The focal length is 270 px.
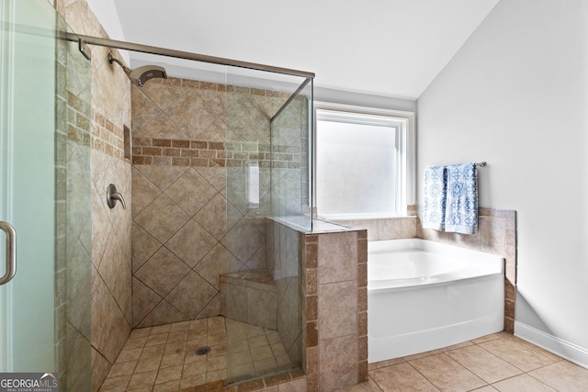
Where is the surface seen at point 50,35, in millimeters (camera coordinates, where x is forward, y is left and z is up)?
(1038, 944, 622)

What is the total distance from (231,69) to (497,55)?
2.20 meters

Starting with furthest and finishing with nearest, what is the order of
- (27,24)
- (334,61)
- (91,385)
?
1. (334,61)
2. (91,385)
3. (27,24)

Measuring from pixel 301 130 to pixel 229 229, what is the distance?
0.75m

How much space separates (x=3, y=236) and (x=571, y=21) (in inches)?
122

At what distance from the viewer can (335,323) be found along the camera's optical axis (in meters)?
1.48

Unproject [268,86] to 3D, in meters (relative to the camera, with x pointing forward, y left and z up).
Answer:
(1.53, 0.14, 0.62)

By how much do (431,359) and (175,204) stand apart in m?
2.23

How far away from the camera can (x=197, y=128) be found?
7.72ft

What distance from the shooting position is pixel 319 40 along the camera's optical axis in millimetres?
2277

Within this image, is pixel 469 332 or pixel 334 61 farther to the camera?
pixel 334 61

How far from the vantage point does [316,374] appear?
1446 mm

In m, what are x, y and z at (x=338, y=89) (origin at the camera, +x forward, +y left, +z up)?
(2.77, -0.46, 1.10)

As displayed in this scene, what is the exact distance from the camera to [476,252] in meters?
2.35

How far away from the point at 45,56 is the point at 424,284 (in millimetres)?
2264

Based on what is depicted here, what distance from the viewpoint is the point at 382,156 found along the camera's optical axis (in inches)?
121

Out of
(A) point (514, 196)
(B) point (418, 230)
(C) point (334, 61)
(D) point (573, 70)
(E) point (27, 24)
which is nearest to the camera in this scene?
(E) point (27, 24)

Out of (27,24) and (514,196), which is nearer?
(27,24)

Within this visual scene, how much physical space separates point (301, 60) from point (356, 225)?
1.69 metres

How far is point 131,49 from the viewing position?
1.35 meters

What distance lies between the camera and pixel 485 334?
2.05 meters

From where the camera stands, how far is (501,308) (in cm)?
212
